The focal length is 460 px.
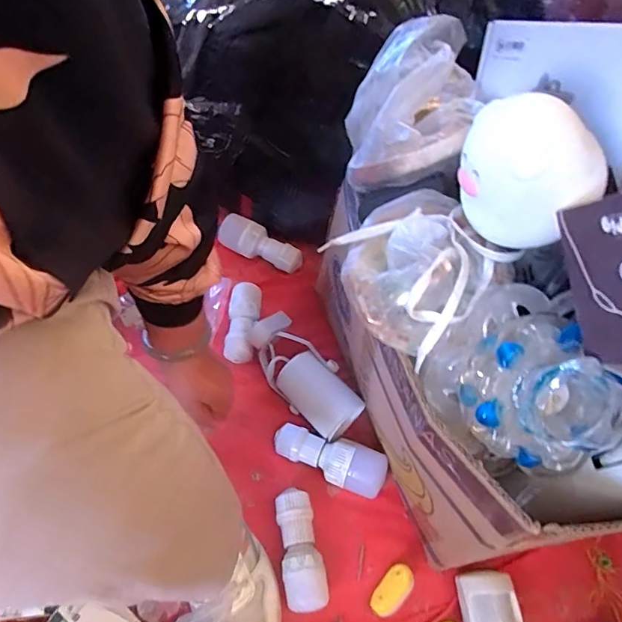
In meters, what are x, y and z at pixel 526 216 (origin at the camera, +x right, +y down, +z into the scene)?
(0.156, -0.068, 0.350)

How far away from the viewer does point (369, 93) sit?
1.577 feet

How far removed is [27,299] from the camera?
0.15 metres

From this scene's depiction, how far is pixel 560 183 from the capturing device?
0.32 metres

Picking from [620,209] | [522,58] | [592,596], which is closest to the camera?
[620,209]

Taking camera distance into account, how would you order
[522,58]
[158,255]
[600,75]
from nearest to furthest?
1. [158,255]
2. [600,75]
3. [522,58]

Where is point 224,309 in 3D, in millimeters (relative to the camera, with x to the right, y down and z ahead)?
(-136, -2, 711)

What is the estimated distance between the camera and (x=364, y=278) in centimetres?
37.7

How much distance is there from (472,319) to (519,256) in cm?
7.0

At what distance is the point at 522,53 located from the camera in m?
0.47

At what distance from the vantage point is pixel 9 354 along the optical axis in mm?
166

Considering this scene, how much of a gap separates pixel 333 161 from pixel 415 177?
1.082 feet

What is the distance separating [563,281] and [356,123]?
10.48 inches

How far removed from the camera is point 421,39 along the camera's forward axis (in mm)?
442

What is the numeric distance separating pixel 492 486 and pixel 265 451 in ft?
1.10

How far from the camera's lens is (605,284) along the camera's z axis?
312 mm

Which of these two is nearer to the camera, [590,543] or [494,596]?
[494,596]

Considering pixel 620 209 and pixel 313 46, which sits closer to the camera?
pixel 620 209

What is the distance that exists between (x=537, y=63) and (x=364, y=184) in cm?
19.2

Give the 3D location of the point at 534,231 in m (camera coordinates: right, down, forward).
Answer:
(0.166, -0.059, 0.360)

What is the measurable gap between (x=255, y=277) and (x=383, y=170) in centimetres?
39.1

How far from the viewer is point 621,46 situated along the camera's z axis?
0.39m
